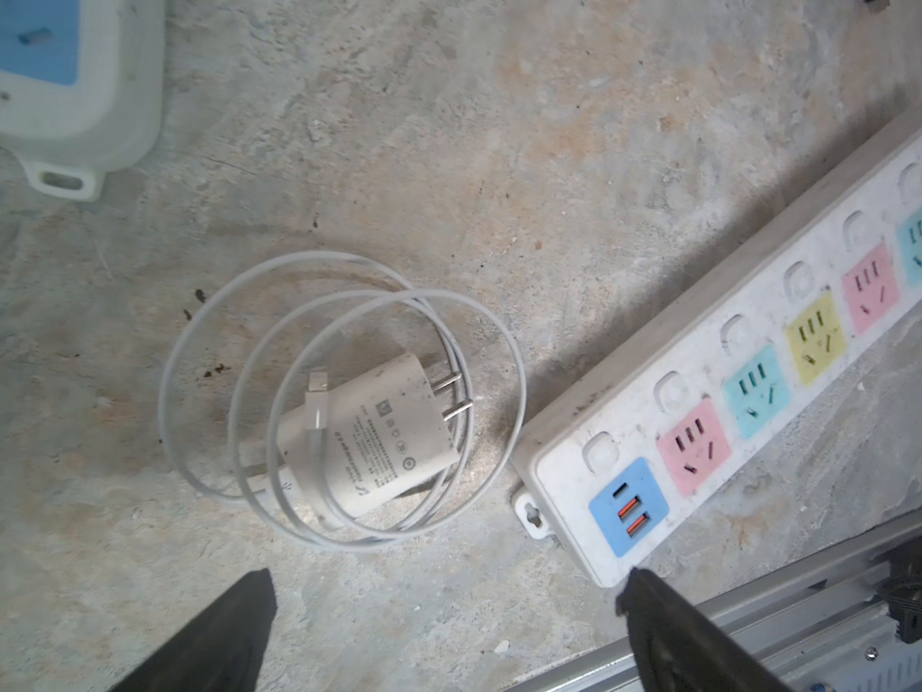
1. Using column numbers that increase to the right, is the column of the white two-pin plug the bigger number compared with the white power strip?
no
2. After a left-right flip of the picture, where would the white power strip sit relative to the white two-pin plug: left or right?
left
